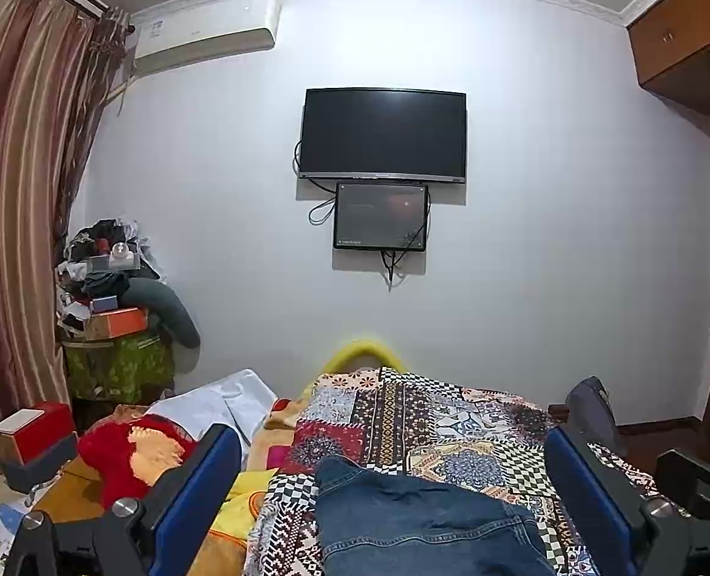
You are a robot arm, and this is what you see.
Quick one: depth of point (200, 238)? Answer in feet. Round it.
=> Around 6 ft
Could you estimate how much farther point (330, 299) is from the camera than point (486, 471)? Answer in feet. Round it.
=> Around 4 ft
How far into the scene is point (347, 146), counting from the camera? Answer in feet. Round it.
=> Around 5 ft
What's the camera's distance to point (379, 264)? Answer in feet. Round it.
=> Around 6 ft
Give the 3D distance separating point (200, 238) and point (379, 264). Answer in feet. Round it.
=> Around 3 ft
Tell me the distance between the camera and point (411, 559). Answer in feet. Round it.
=> Around 1 ft
